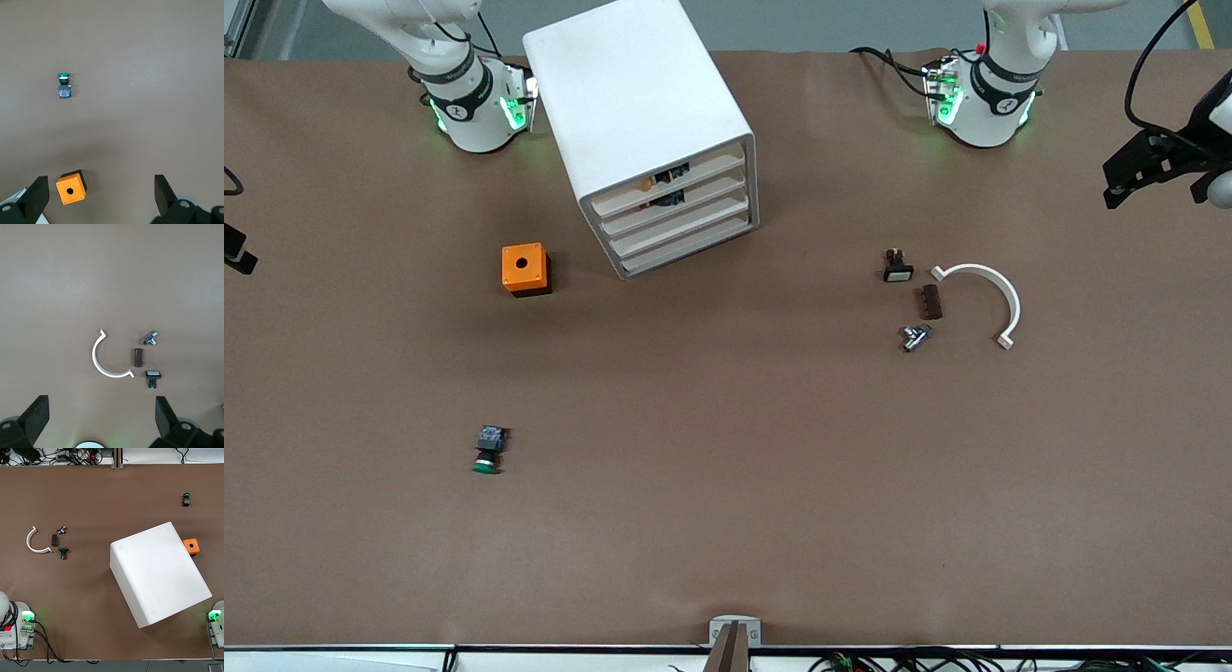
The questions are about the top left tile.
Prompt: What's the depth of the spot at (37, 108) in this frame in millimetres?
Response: 615

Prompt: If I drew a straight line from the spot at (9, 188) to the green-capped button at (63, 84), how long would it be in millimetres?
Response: 430

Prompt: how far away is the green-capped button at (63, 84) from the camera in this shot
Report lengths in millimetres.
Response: 582

